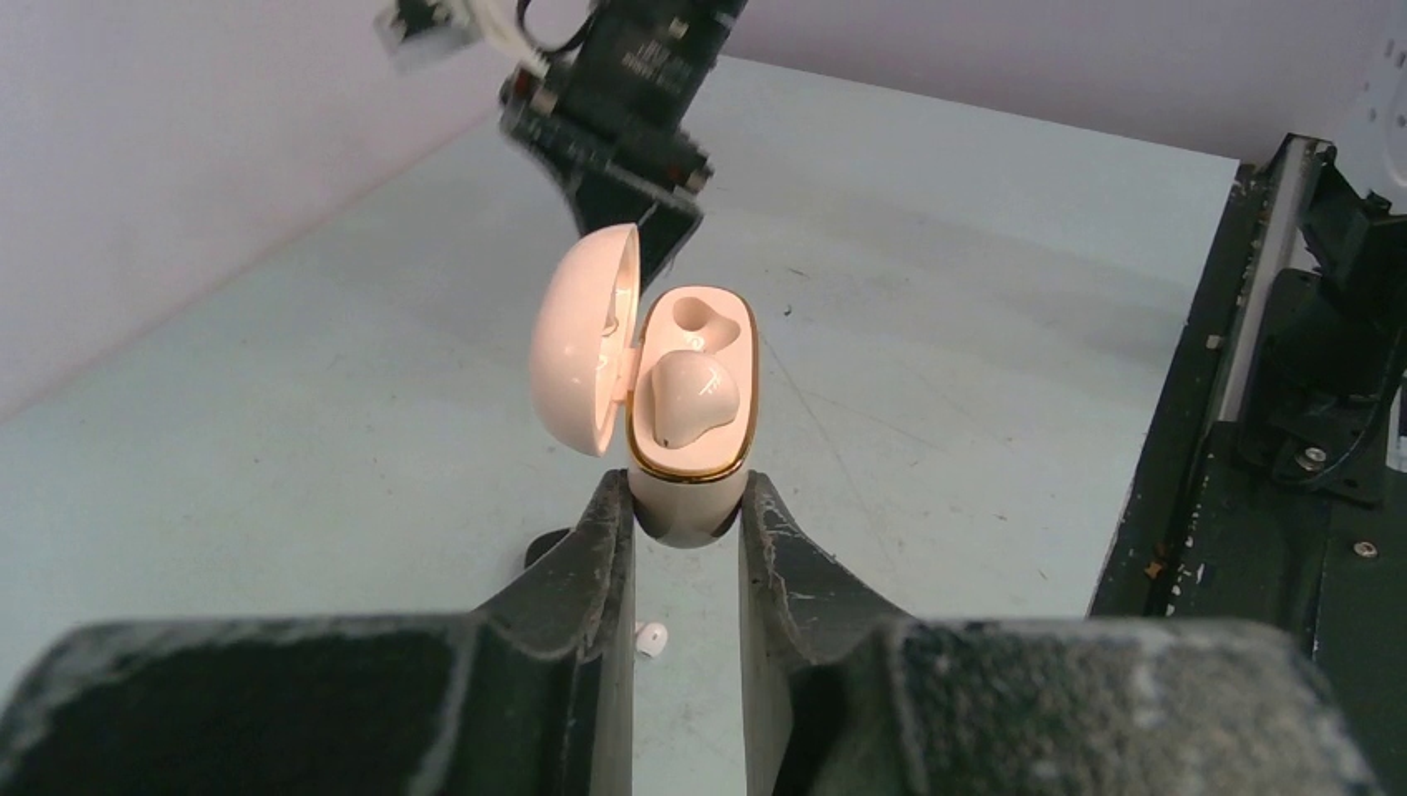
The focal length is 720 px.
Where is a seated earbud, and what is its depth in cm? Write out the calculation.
Pixel: (691, 380)
Opposite edges: (692, 351), (698, 437)
Apparent size = sqrt((698 - 692)**2 + (437 - 351)**2) = 86 px
Physical size ~ 1.4 cm
Depth = focal length * physical size / apparent size = 720 * 1.4 / 86 = 11.7 cm
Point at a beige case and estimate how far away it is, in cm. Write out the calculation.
Pixel: (593, 365)
Opposite edges: (539, 310), (747, 451)
Apparent size = sqrt((747 - 539)**2 + (451 - 310)**2) = 251 px
Physical size ~ 4.1 cm
Depth = focal length * physical size / apparent size = 720 * 4.1 / 251 = 11.8 cm
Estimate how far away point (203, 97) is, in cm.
56.2
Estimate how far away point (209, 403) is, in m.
0.525
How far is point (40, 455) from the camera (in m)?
0.504
